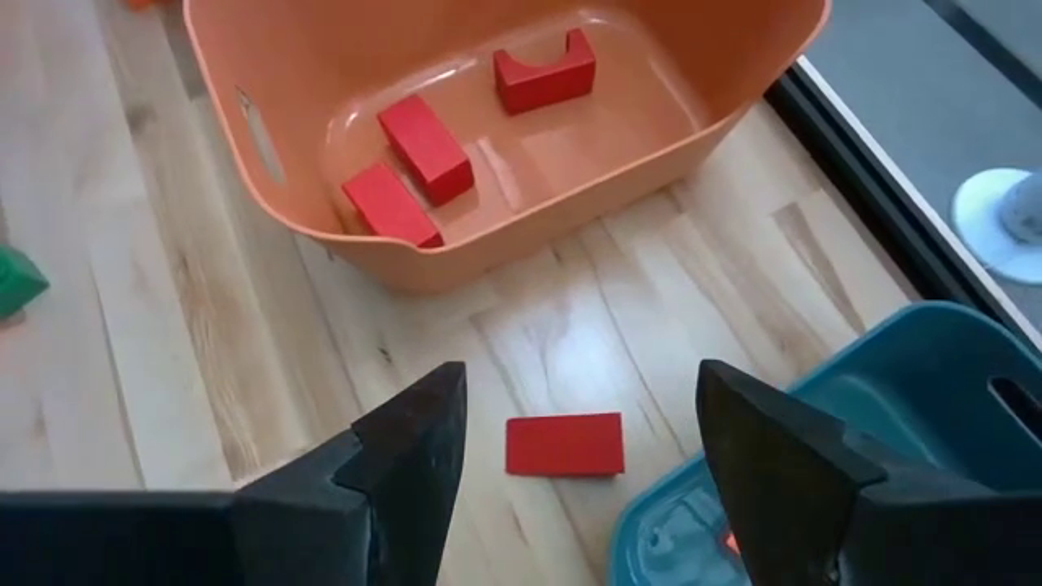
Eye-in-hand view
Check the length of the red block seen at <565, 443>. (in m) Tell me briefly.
It comes to about 0.064 m.
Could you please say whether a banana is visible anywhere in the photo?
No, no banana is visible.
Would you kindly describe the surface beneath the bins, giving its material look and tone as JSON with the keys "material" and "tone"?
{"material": "wood", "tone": "light"}
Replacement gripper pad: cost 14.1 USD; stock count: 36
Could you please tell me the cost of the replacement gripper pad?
14.1 USD
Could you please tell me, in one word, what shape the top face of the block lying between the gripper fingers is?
Rectangle
